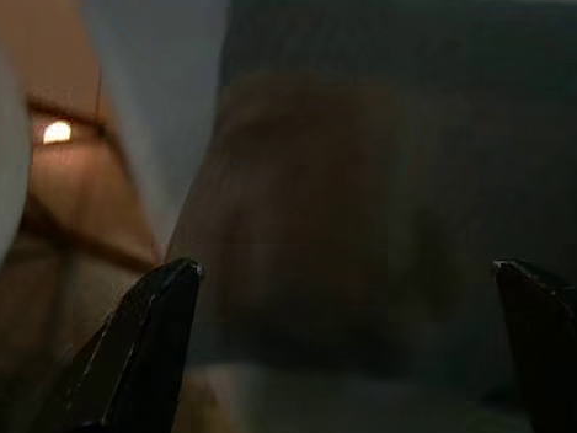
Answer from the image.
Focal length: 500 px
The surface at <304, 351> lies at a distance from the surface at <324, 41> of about 162 mm.
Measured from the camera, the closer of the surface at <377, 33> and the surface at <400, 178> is the surface at <400, 178>.
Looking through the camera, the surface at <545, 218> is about 204 mm away.
